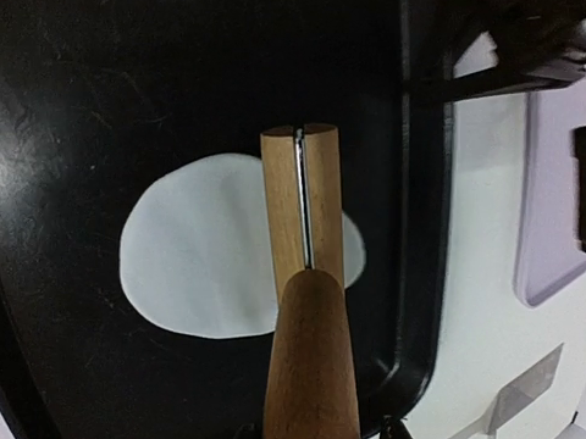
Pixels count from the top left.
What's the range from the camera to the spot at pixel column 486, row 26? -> Approx. 149 mm.
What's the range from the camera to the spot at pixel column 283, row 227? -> Approx. 154 mm.
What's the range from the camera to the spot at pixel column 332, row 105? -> Approx. 199 mm.
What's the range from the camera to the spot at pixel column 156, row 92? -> Approx. 161 mm.
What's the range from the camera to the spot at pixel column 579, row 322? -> Approx. 433 mm.
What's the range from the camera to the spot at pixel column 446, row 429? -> Approx. 336 mm.
